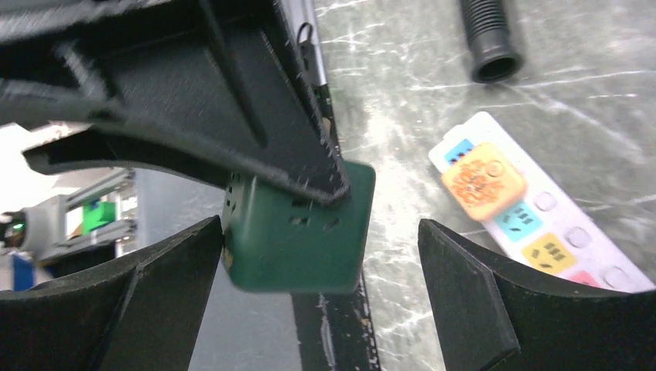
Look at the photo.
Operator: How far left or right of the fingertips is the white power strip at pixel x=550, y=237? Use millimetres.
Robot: Right by 213 millimetres.
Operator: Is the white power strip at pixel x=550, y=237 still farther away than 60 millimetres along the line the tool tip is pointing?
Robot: Yes.
